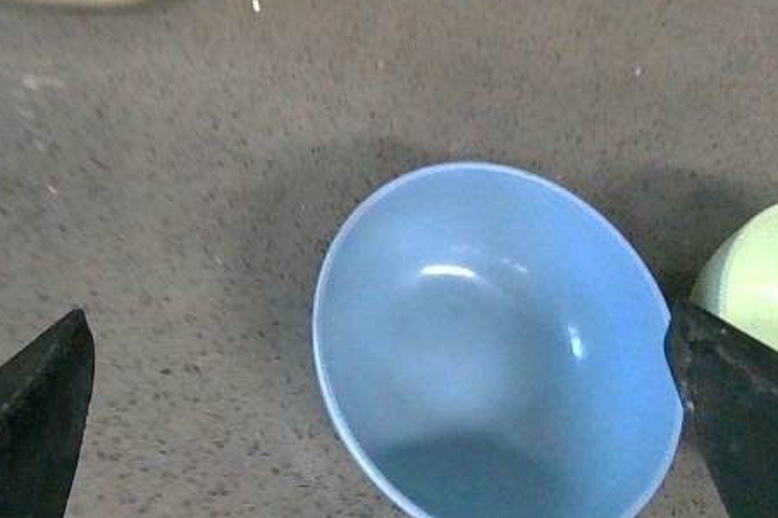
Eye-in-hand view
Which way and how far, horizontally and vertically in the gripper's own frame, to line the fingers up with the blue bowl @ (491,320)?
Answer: The gripper should go 7.3 cm right and 13.5 cm down.
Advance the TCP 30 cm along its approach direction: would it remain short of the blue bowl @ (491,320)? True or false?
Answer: False
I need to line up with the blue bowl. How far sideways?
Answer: 7.3 cm right or so.
